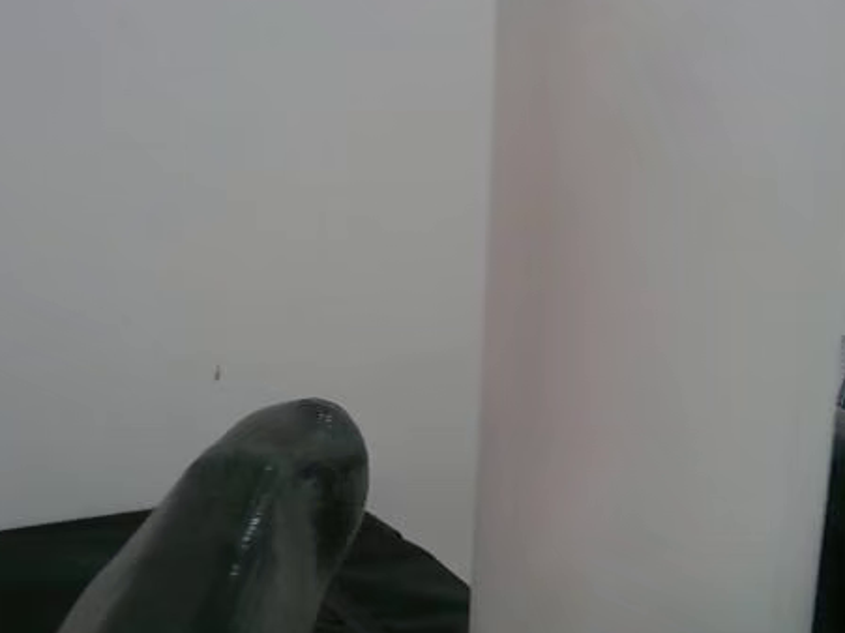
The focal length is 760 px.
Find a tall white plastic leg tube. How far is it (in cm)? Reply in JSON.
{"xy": [684, 81], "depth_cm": 5.9}
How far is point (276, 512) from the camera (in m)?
0.07
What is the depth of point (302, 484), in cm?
7.4
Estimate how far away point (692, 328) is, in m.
0.06
